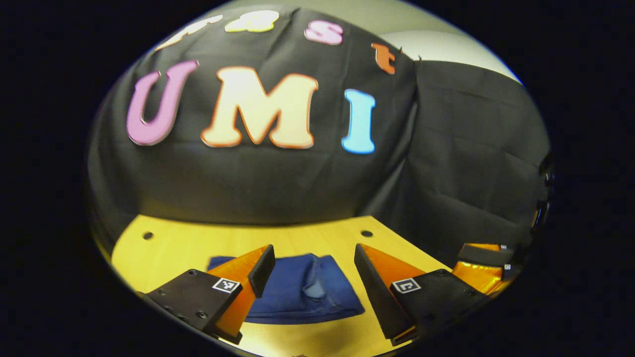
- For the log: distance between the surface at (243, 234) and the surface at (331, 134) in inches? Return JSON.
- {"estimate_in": 19.6}
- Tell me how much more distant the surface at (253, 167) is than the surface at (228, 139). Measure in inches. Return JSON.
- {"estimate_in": 2.5}
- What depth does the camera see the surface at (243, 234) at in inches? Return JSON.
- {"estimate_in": 18.9}
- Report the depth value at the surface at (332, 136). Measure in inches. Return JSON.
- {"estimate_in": 21.0}
